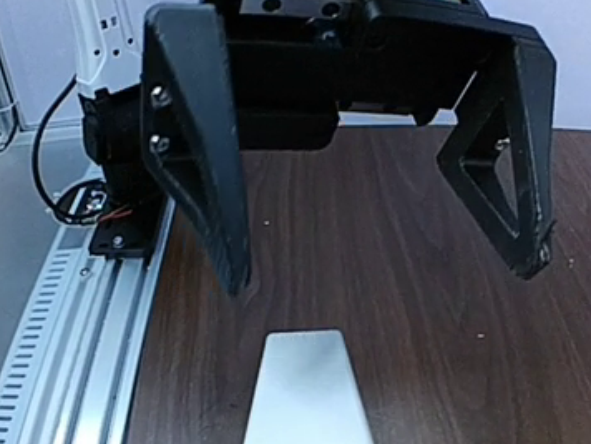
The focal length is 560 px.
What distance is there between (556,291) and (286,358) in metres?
0.412

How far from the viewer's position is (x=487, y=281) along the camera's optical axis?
0.505 metres

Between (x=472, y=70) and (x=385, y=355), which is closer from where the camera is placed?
(x=472, y=70)

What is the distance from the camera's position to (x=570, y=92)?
0.776 metres

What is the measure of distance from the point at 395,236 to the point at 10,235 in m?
0.425

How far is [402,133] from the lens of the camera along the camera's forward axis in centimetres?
72.3

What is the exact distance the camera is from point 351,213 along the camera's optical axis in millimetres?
591

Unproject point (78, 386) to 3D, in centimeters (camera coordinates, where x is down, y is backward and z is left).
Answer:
(13.2, -42.7, 18.0)

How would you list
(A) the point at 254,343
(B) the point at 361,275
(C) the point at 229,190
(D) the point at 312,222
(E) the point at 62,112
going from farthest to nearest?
(E) the point at 62,112
(D) the point at 312,222
(B) the point at 361,275
(A) the point at 254,343
(C) the point at 229,190

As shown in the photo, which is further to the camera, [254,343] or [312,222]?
[312,222]

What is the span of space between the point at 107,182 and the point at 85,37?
0.171 metres

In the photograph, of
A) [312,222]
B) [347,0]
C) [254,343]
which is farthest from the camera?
[312,222]

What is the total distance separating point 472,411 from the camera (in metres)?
0.396

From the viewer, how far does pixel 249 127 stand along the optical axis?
199mm

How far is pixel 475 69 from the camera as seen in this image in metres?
0.194

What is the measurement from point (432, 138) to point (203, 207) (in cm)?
59.6

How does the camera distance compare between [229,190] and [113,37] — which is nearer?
[229,190]

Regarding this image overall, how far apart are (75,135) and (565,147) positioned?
67.9 centimetres

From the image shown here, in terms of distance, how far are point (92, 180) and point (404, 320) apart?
0.411 m

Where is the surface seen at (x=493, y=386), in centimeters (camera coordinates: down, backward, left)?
(12.7, -41.3, -15.7)

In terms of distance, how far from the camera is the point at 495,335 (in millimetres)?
455

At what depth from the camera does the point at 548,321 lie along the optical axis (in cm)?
46.2

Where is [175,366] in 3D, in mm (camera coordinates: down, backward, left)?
(117, -443, 99)
